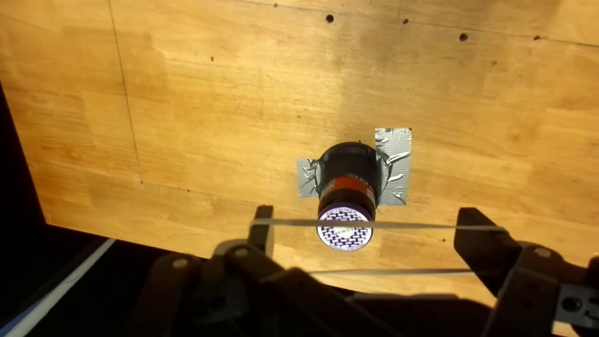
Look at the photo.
Estimate the camera's range to point (114, 179). Report lengths in cm.

62.0 centimeters, roughly.

Estimate the camera's range to point (236, 42). Report lengths in cm.

45.2 centimeters, roughly.

Estimate the camera's range to point (268, 194). Report lengths in cm.

56.6 centimeters, roughly.

Estimate the camera's range to point (336, 203). Report lengths in cm.

38.5 centimeters, roughly.

Estimate the camera's range to point (176, 22). Report lengths in cm.

45.4 centimeters, roughly.

Estimate the camera's range to point (514, 251). Report lengths in cm.

12.2 centimeters, roughly.

How far off is point (271, 194) from whoever took this picture in cm?

About 56.5 centimeters.

What's the spatial distance between point (176, 22) and point (236, 42) in cm?

8.4 centimeters

